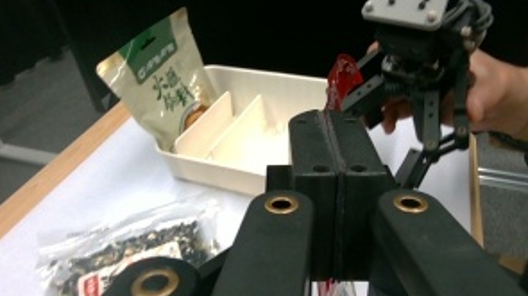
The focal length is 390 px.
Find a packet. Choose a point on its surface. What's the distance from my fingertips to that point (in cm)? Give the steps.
Where the fingertips would meet: pixel (314, 144), depth ≈ 10.8 cm
Packet: pixel (153, 74), depth ≈ 44.6 cm
Forward = object depth - fingertip depth = 44.6 - 10.8 = 33.8 cm
Right of the fingertips ≈ -17.1 cm
Down from the fingertips ≈ -9.6 cm
Distance = √(forward² + right² + down²) = √(33.8² + (-17.1)² + (-9.6)²) = 39.1 cm
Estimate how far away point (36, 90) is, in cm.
215.6
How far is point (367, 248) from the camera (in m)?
0.089
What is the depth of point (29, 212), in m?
0.476
